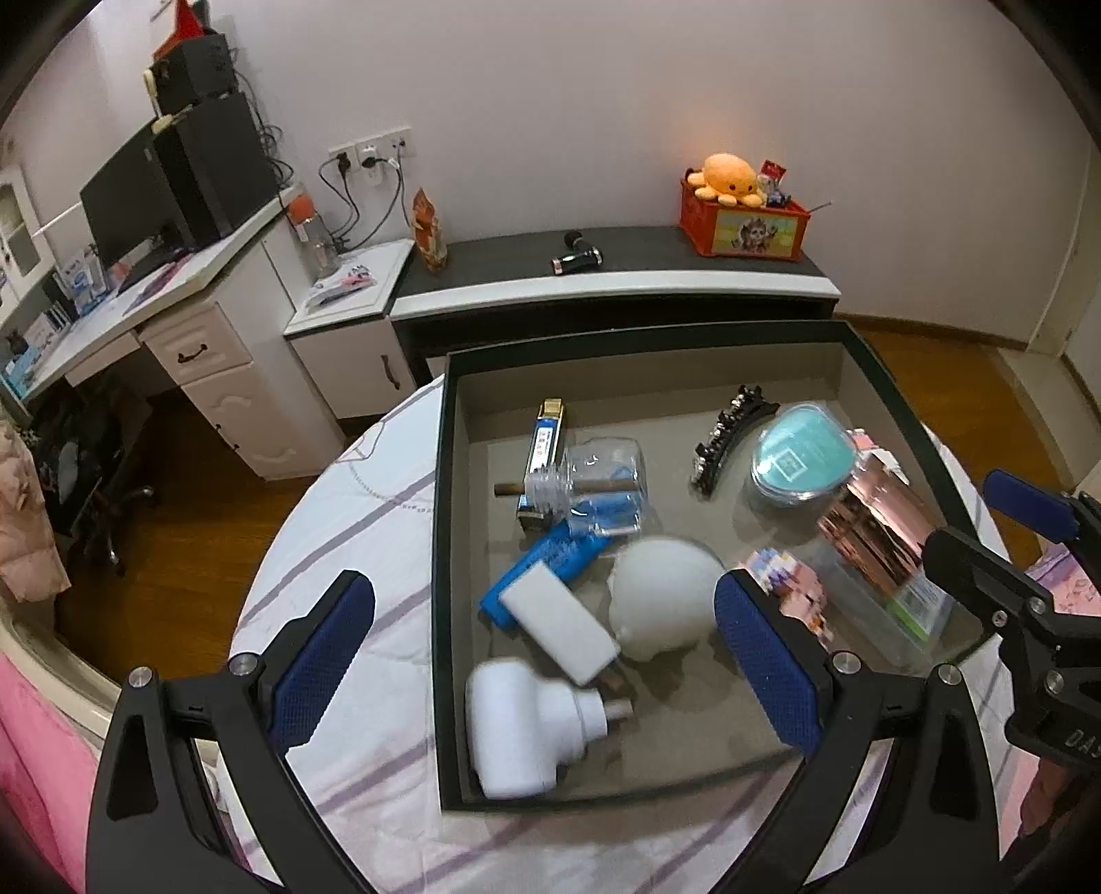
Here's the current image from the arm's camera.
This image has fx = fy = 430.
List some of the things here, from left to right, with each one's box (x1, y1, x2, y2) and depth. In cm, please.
clear plastic bottle: [286, 193, 340, 279], 101.8 cm
dark green tray: [432, 320, 975, 811], 15.8 cm
white plastic bottle: [467, 658, 632, 799], 13.0 cm
blue packet: [480, 520, 614, 631], 20.2 cm
white round toy: [608, 536, 726, 661], 14.1 cm
orange plush toy: [687, 153, 765, 208], 80.8 cm
black hair clip: [690, 385, 780, 499], 24.9 cm
teal round container: [750, 402, 858, 507], 19.9 cm
rose gold box: [818, 456, 936, 603], 13.1 cm

